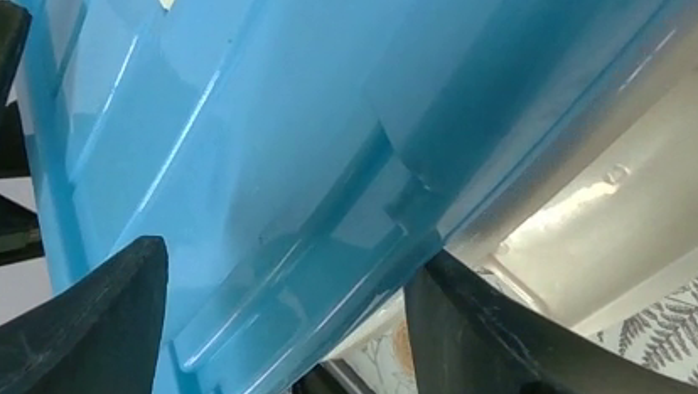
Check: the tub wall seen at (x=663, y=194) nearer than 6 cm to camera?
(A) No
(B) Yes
(A)
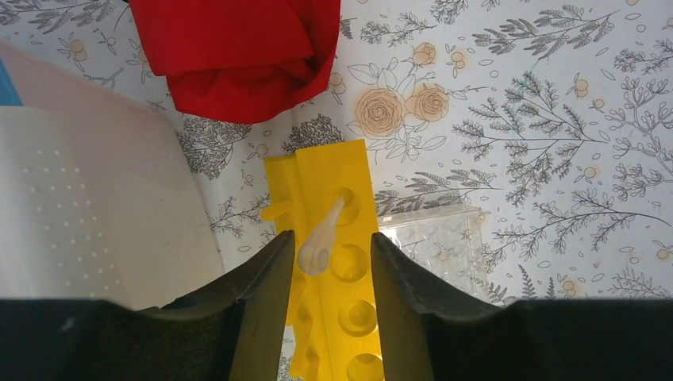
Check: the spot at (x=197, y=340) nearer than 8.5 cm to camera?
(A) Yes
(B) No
(A)
